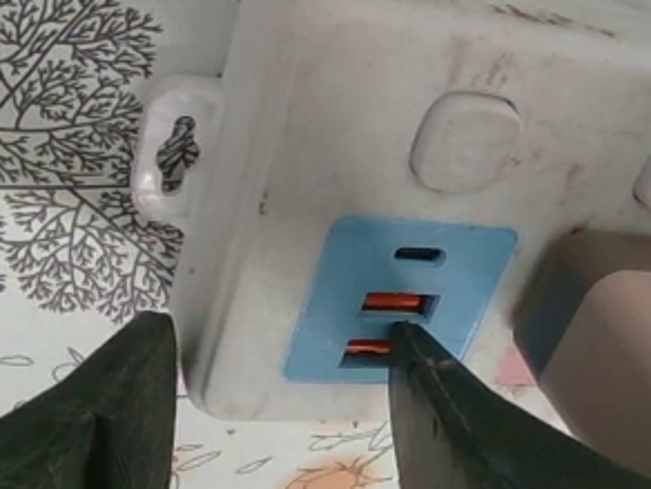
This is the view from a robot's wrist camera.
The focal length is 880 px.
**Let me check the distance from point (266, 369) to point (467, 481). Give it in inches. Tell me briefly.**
Taking depth into account, point (266, 369) and point (467, 481) are 3in apart.

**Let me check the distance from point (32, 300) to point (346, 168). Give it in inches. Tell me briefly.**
Taking depth into account, point (32, 300) and point (346, 168) are 3in apart.

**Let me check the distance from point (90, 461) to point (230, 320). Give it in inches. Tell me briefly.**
Taking depth into account, point (90, 461) and point (230, 320) are 2in apart.

